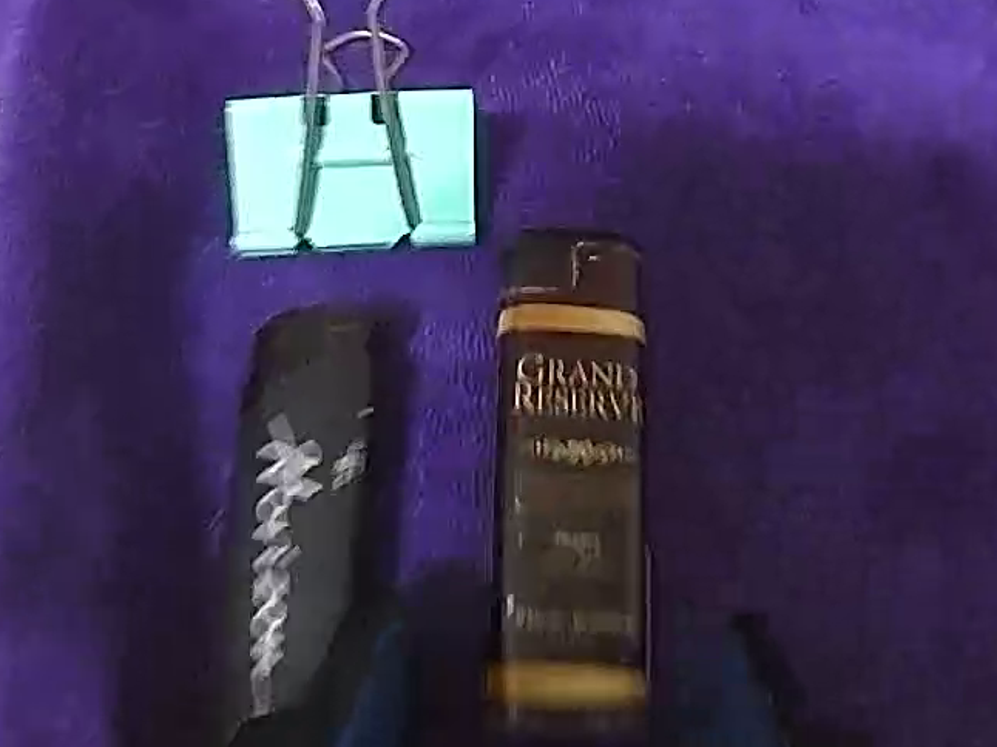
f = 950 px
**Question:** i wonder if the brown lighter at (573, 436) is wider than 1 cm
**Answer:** yes

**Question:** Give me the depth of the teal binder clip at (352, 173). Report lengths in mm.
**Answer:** 152 mm

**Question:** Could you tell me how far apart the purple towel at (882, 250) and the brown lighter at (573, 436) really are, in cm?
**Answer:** 7.4 cm

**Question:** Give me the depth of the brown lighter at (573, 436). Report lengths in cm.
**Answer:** 13.8 cm

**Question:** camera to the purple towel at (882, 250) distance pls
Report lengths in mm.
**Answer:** 170 mm

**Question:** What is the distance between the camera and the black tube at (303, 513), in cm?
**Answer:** 12.9 cm

